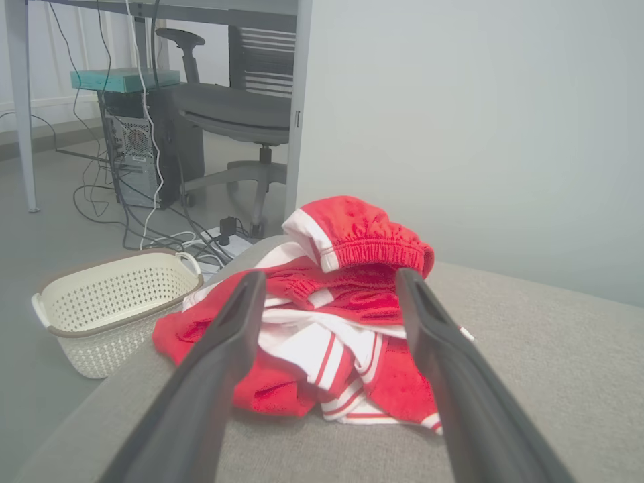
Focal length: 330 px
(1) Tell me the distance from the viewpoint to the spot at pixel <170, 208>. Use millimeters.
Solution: 1402 millimeters or so.
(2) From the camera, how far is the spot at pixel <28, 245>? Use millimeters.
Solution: The camera is 1106 millimeters from the spot at pixel <28, 245>.
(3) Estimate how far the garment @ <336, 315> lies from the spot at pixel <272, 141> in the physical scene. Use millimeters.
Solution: Around 948 millimeters, point to point.
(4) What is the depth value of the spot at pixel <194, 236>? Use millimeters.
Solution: Roughly 1245 millimeters from the viewpoint.
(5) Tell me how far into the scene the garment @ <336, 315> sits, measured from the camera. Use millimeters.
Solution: 252 millimeters, roughly.
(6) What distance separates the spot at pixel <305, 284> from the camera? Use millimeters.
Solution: 253 millimeters from the camera.
